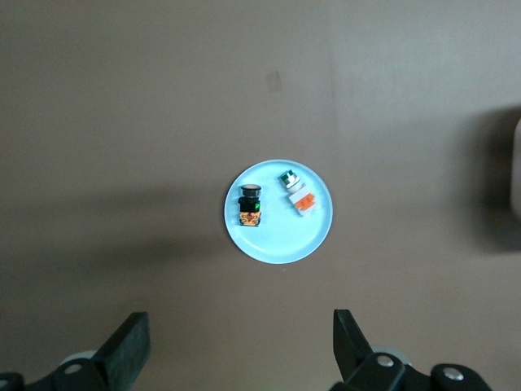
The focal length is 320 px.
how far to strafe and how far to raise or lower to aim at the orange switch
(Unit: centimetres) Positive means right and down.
7.7, -2.9

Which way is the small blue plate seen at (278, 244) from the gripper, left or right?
right

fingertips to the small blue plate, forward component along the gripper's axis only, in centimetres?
40.0

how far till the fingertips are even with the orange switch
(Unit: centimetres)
36.3

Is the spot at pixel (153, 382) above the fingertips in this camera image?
no

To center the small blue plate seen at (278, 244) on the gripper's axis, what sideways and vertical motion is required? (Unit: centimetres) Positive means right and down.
3.8, 5.5

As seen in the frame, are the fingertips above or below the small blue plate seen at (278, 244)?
below

